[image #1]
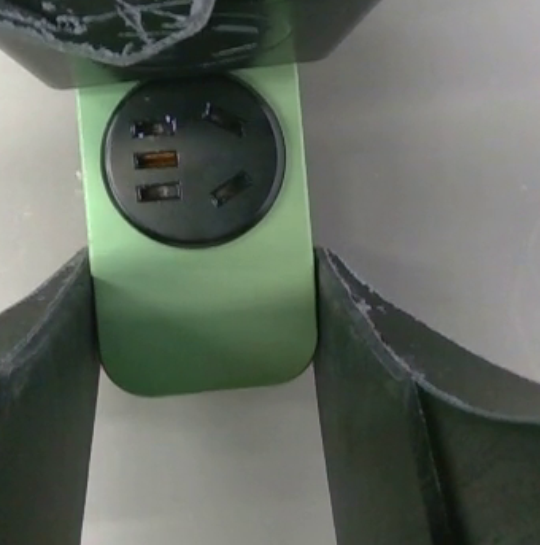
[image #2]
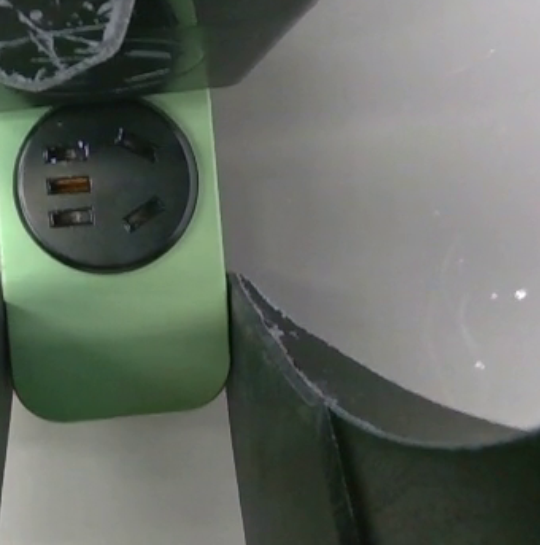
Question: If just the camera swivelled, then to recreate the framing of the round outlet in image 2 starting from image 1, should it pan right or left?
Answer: right

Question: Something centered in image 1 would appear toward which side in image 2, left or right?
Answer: left

